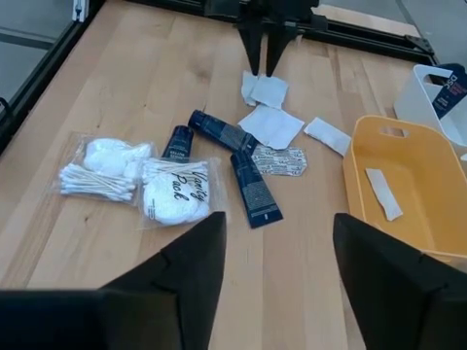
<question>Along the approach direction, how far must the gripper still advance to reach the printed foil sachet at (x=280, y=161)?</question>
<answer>13.5 in</answer>
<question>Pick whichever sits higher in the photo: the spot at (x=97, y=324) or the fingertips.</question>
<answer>The fingertips</answer>
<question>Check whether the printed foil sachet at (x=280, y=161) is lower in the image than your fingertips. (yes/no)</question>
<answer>No</answer>
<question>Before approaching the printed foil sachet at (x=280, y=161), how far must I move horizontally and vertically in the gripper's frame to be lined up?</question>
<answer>1.1 in right, then 3.6 in down</answer>
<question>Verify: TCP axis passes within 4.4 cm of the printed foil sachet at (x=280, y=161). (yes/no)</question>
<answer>No</answer>
